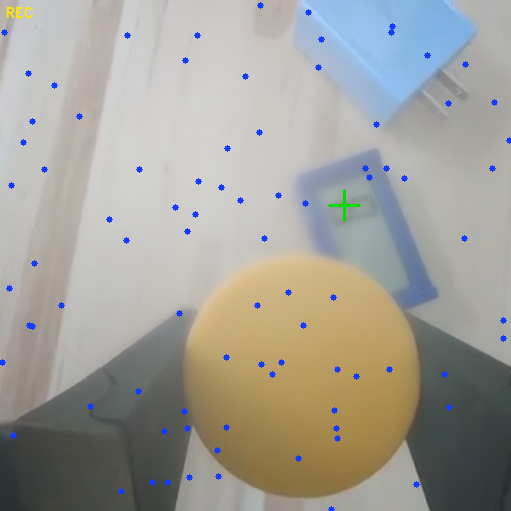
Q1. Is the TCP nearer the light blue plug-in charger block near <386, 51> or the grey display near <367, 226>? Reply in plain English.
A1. It's the grey display.

